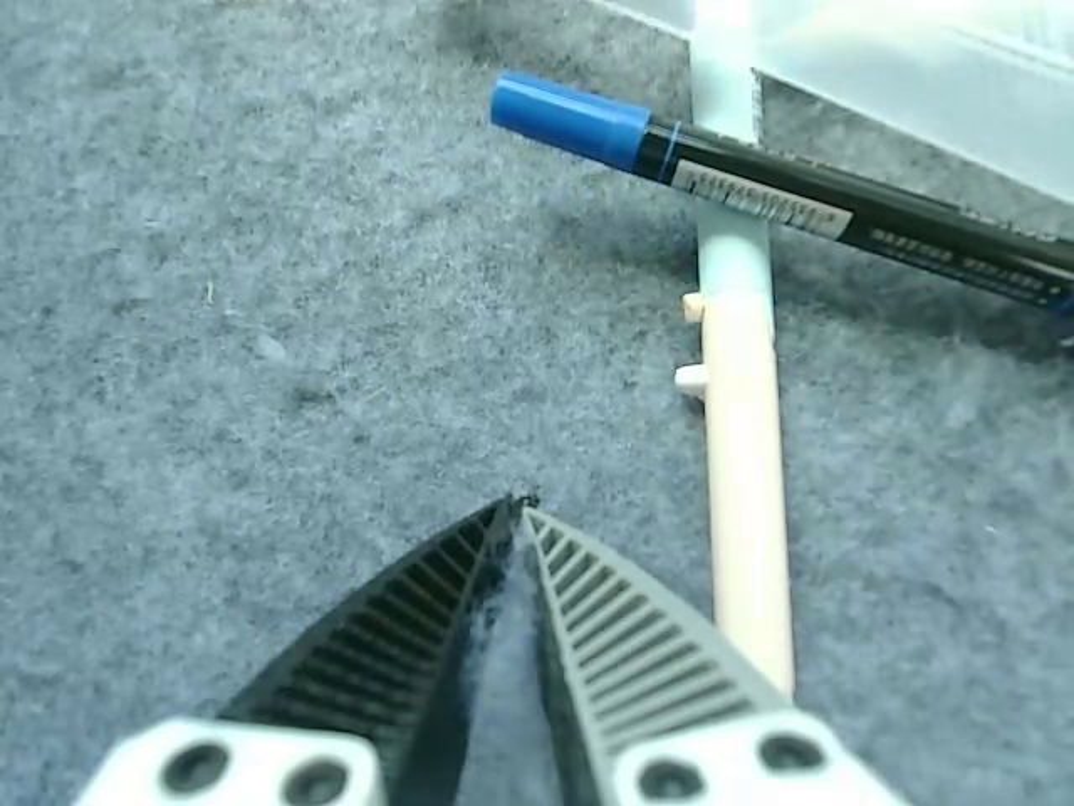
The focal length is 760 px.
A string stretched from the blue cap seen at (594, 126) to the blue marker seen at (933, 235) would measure 55 mm.
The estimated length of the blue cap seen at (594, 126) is 25 mm.
